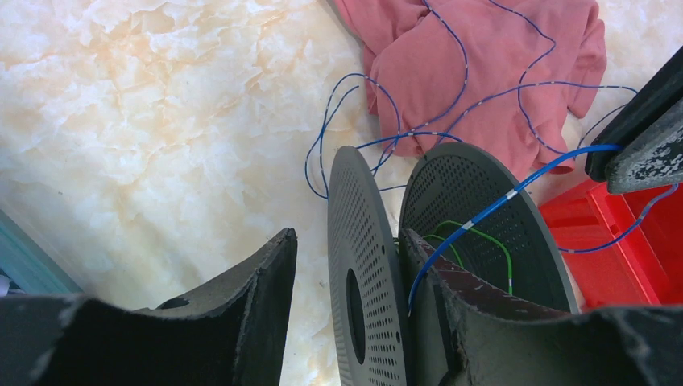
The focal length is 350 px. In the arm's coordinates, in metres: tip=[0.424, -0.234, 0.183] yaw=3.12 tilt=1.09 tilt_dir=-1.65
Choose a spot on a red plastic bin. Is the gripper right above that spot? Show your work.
Red plastic bin: pixel (629, 273)
Going straight down, the gripper lands at: (325, 253)
Offset right in the picture ≈ 0.234 m
Offset up in the picture ≈ -0.016 m
Picture right, in the arm's axes = (cos(yaw), sin(yaw)) = (cos(3.12), sin(3.12)) = (-1.000, 0.022)
Picture up, in the arm's axes = (-sin(yaw), cos(yaw)) = (-0.022, -1.000)
Move = offset right × picture right + offset up × picture up = 0.234 × (-1.000, 0.022) + (-0.016) × (-0.022, -1.000) = (-0.234, 0.021) m
New position = tip + move = (0.424, -0.234) + (-0.234, 0.021) = (0.190, -0.213) m
Length of the move = √((-0.234)² + 0.021²) = 0.235 m
Lined up (within 0.02 m)? 0.235 ≥ 0.02, so no
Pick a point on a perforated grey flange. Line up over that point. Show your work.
Perforated grey flange: pixel (366, 287)
Going straight down, the gripper lands at: (325, 253)
Offset right in the picture ≈ 0.010 m
Offset up in the picture ≈ -0.021 m
Picture right, in the arm's axes = (cos(yaw), sin(yaw)) = (cos(3.12), sin(3.12)) = (-1.000, 0.022)
Picture up, in the arm's axes = (-sin(yaw), cos(yaw)) = (-0.022, -1.000)
Move = offset right × picture right + offset up × picture up = 0.010 × (-1.000, 0.022) + (-0.021) × (-0.022, -1.000) = (-0.010, 0.021) m
New position = tip + move = (0.424, -0.234) + (-0.010, 0.021) = (0.414, -0.213) m
Length of the move = √((-0.010)² + 0.021²) = 0.023 m
Lined up to begin with (within 0.02 m)? 0.023 ≥ 0.02, so no
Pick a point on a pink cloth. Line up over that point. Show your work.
Pink cloth: pixel (413, 60)
Going straight down, the gripper lands at: (325, 253)
Offset right in the picture ≈ 0.067 m
Offset up in the picture ≈ 0.157 m
Picture right, in the arm's axes = (cos(yaw), sin(yaw)) = (cos(3.12), sin(3.12)) = (-1.000, 0.022)
Picture up, in the arm's axes = (-sin(yaw), cos(yaw)) = (-0.022, -1.000)
Move = offset right × picture right + offset up × picture up = 0.067 × (-1.000, 0.022) + 0.157 × (-0.022, -1.000) = (-0.070, -0.156) m
New position = tip + move = (0.424, -0.234) + (-0.070, -0.156) = (0.354, -0.390) m
Length of the move = √((-0.070)² + (-0.156)²) = 0.171 m
Lined up to begin with (within 0.02 m)? 0.171 ≥ 0.02, so no
